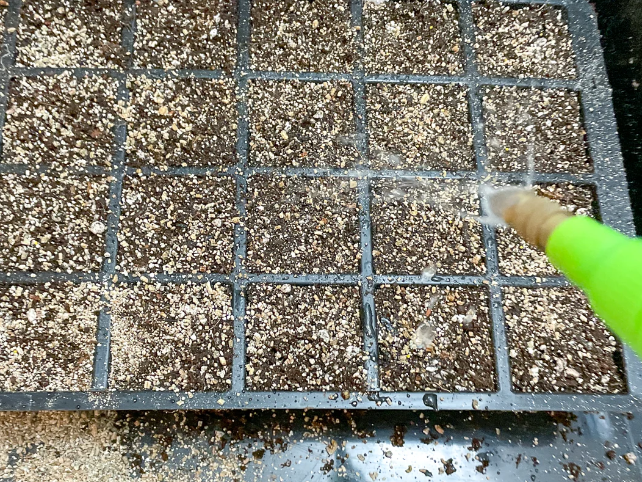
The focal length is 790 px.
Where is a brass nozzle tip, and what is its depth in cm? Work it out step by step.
Pixel: (531, 215)
Endpoints: (499, 199), (558, 225)
Apparent size = √((558 − 499)² + (225 − 199)²) = 64 px
Physical size ≈ 1.8 cm
Distance from the camera = focal length × physical size / apparent size = 790 × 1.8 / 64 = 22.2 cm
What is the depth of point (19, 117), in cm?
39.3
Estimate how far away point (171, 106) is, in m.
0.400
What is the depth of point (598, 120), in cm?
40.4
